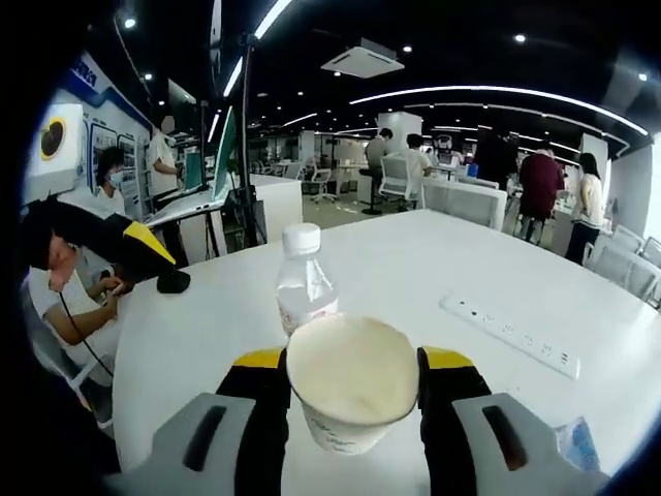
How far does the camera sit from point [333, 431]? about 0.08 m
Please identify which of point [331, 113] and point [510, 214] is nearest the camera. point [510, 214]
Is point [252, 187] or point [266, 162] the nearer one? point [252, 187]
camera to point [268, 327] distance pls about 0.31 m
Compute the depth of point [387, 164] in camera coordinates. about 3.09 m
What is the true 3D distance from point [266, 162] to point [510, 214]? about 5.20 m
